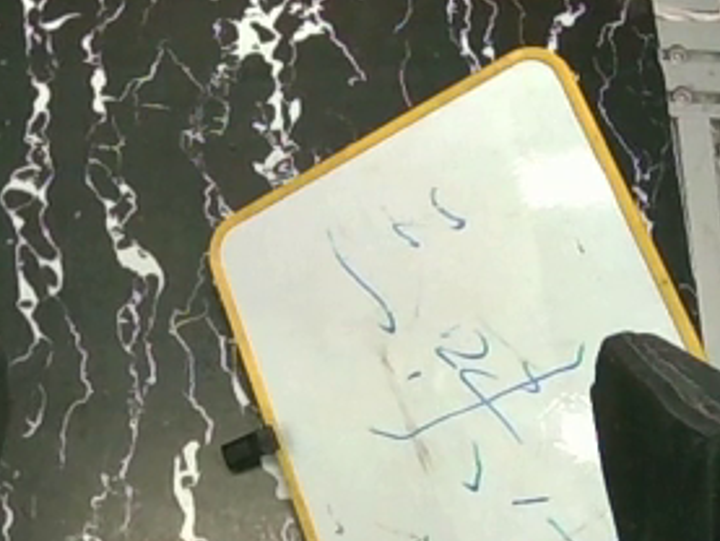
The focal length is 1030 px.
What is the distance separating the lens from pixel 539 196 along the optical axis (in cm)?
46.0

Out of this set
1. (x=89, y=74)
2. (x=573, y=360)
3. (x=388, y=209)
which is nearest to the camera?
(x=573, y=360)

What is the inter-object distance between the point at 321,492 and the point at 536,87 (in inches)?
8.65

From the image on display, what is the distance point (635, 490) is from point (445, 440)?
34.6 cm

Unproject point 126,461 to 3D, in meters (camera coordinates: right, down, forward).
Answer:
(-0.122, 0.099, 0.535)

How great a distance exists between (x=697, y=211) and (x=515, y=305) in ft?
0.713

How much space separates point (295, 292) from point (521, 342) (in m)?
0.120

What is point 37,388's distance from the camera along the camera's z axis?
54.2cm

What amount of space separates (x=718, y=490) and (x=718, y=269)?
0.544m

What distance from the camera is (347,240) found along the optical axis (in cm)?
50.4

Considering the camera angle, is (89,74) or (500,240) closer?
(500,240)

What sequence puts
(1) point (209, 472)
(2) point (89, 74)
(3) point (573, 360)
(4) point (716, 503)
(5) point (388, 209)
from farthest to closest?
(2) point (89, 74), (1) point (209, 472), (5) point (388, 209), (3) point (573, 360), (4) point (716, 503)

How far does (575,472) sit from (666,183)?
23.7cm

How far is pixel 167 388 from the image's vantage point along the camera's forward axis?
54.8 cm

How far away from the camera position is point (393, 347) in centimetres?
49.0

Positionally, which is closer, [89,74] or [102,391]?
[102,391]

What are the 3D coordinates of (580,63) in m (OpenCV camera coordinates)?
(0.136, -0.128, 0.628)

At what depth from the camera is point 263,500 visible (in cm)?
53.6

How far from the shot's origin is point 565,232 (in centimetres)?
45.4

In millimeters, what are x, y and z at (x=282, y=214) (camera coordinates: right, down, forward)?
(-40, -29, 523)

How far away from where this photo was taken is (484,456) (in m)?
0.466

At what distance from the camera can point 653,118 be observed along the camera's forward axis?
624 millimetres

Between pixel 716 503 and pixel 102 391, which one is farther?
pixel 102 391
